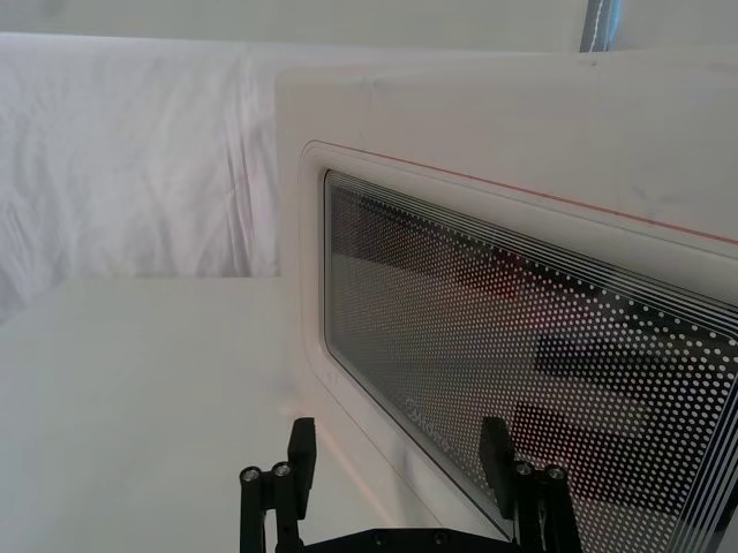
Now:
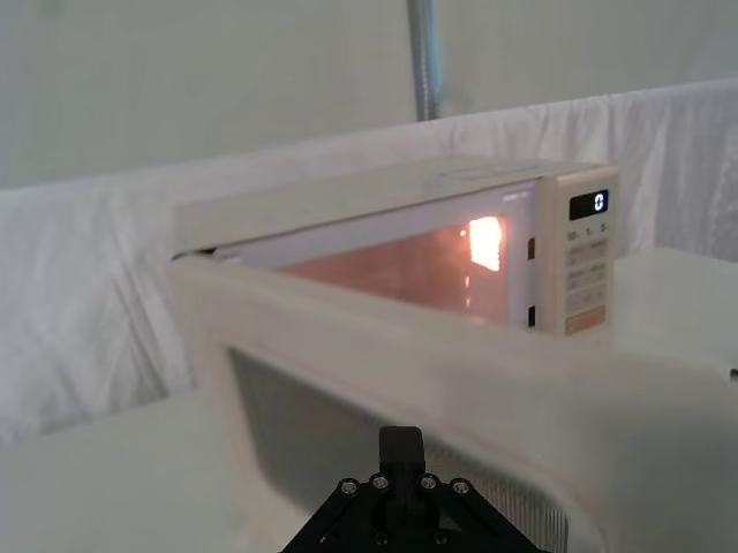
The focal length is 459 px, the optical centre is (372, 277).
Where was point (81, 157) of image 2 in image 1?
[227, 38]
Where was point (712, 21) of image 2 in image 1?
out of view
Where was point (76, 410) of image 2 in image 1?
[168, 269]
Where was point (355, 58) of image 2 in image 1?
out of view
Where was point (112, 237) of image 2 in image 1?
[235, 106]
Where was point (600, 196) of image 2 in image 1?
out of view
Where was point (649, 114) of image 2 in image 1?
out of view
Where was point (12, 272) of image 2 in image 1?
[142, 118]
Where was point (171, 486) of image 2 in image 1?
[230, 346]
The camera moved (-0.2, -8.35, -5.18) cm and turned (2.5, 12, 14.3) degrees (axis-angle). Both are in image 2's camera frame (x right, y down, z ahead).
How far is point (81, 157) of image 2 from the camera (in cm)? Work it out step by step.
Same point in image 1: (227, 38)
Lens distortion: small
Corrected for the turn = (227, 38) rotated by (-2.5, -12, -14.3) degrees = (58, 98)
Disparity in y = 98 - 157 = -59 px
Pixels from centre = 98 - 277 = -179 px
Depth = (focal length * move down - pixels from centre * move ahead) / disparity = (459 * (-8.35) - (-179) * (-5.18)) / (-59) = (-3832.65 - 927.22) / (-59) = -4759.87 / (-59) = 80.7 cm
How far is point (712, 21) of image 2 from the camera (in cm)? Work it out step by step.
Same point in image 1: out of view, so can't triangulate
Depth by eye ≈ 120.5 cm
